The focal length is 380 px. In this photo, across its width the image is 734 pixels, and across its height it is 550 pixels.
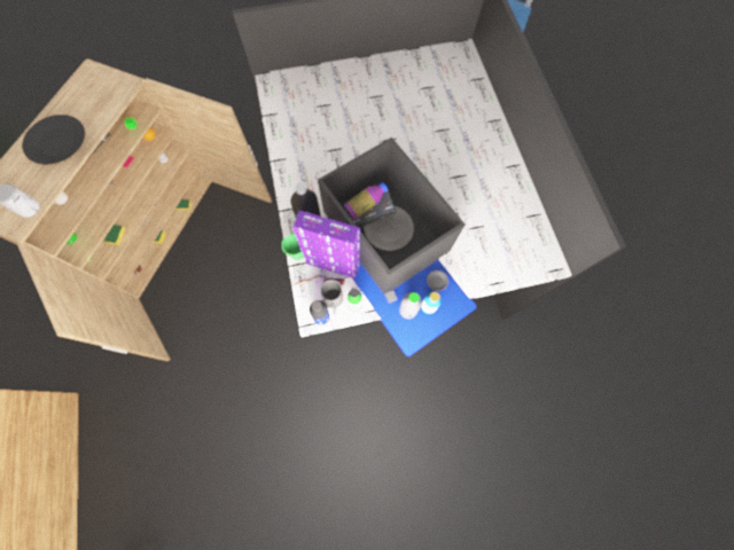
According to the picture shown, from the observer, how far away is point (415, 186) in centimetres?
133.7

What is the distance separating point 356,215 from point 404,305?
35.6 centimetres

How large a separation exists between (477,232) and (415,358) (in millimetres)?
836

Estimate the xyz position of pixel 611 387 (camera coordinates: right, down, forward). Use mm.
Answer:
(1256, 580, 1975)

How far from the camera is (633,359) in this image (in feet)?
6.641

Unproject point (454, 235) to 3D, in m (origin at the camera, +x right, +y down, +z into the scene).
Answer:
(0.282, -0.127, 1.239)

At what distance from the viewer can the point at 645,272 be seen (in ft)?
7.164

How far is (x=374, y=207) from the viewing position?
1.378m

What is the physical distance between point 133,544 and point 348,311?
4.953 ft

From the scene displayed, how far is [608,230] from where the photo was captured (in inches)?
45.95

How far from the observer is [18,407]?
1573 millimetres

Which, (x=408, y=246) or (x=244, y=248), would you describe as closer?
(x=408, y=246)

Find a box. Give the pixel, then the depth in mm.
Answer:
(328, 244), 1141 mm

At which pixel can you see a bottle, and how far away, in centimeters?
(410, 305), 121.8 centimeters

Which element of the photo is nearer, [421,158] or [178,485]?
[421,158]

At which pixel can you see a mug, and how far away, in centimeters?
(332,293), 135.4 centimeters

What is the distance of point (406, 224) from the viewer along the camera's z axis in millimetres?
1433

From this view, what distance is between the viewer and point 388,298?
4.372 ft

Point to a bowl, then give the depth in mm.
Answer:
[437, 280], 1375 mm

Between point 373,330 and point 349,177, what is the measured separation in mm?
961

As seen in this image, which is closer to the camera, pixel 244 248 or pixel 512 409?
pixel 512 409
